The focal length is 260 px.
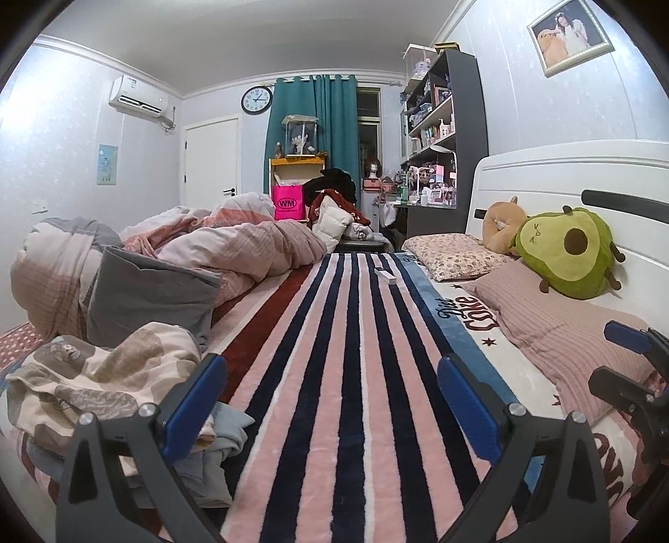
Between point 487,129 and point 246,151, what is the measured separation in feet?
8.964

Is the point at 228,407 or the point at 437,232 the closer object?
the point at 228,407

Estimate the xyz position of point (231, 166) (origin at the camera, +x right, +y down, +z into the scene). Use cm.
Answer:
(-131.8, -149.4, 290.3)

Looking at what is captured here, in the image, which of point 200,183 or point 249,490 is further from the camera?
point 200,183

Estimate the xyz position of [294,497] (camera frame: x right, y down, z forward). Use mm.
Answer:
(-41, 232, 199)

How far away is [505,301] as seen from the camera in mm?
583

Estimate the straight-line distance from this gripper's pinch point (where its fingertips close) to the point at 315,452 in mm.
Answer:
225

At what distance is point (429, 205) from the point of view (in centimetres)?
151.2

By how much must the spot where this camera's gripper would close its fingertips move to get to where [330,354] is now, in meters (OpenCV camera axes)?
(-0.004, 0.112, 0.367)

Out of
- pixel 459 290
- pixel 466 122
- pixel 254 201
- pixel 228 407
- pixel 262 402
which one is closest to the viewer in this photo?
pixel 228 407

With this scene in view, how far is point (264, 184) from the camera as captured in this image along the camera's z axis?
2910 mm

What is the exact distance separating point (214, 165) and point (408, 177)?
2.438m

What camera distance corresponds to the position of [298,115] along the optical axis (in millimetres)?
2426

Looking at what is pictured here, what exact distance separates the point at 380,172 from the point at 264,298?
2642mm

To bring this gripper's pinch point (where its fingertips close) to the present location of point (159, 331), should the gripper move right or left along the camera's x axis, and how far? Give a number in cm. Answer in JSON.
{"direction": "left", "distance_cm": 19.6}

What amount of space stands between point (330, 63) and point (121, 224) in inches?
118.33

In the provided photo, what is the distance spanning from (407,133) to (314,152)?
42.20 inches

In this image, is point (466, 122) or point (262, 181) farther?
point (262, 181)

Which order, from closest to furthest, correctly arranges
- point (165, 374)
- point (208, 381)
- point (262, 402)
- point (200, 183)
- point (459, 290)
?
point (208, 381)
point (165, 374)
point (262, 402)
point (459, 290)
point (200, 183)

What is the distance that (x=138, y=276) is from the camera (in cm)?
36.5

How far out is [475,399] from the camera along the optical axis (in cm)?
7.4

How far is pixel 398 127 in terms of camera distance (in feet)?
8.838

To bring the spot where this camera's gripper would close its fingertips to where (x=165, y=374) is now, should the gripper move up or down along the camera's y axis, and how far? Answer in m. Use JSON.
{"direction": "down", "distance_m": 0.055}

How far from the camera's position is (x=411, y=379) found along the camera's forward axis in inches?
16.30

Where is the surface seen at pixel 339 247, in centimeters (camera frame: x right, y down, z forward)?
(5.4, -27.0, 207.1)

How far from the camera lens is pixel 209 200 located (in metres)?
3.031

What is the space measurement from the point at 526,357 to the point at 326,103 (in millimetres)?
3172
